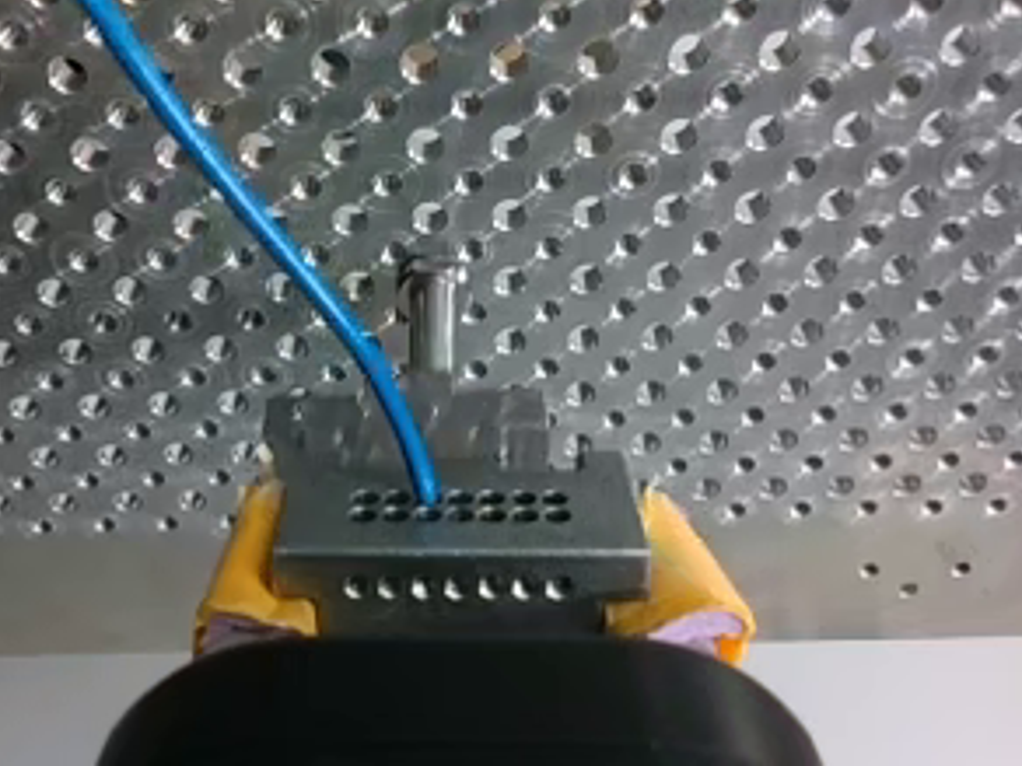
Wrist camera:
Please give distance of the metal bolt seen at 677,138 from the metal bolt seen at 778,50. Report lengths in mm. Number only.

29

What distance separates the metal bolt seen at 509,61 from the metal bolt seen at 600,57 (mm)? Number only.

21

